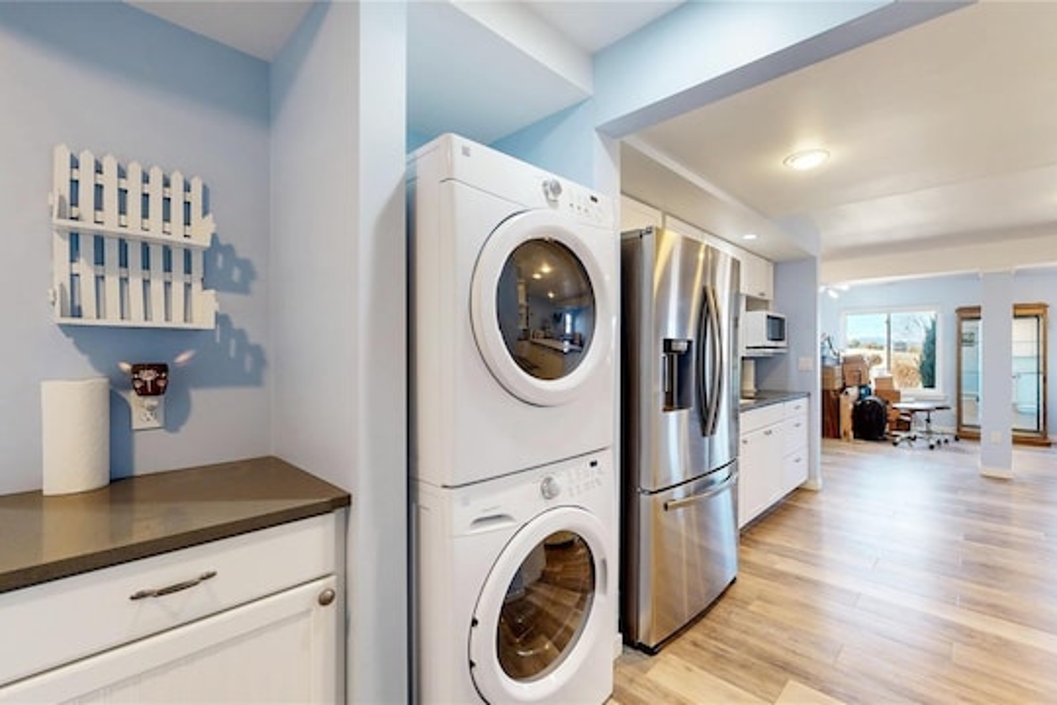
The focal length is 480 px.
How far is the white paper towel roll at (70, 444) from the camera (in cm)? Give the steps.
Edge pixels: (75, 379), (76, 493)
Real span ≈ 28.6 cm
Apparent span = sqrt((76 - 75)^2 + (493 - 379)^2) = 114 px
Distance = focal length * real span / apparent span = 480 * 28.6 / 114 = 120.4 cm
